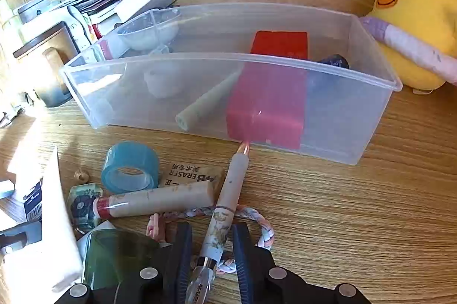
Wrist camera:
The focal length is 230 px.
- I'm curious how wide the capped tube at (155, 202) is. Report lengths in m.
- roughly 0.014 m
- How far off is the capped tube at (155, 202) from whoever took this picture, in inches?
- roughly 5.3 in
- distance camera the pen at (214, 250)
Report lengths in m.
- roughly 0.113 m
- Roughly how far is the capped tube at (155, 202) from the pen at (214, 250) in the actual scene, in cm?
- roughly 4.7 cm
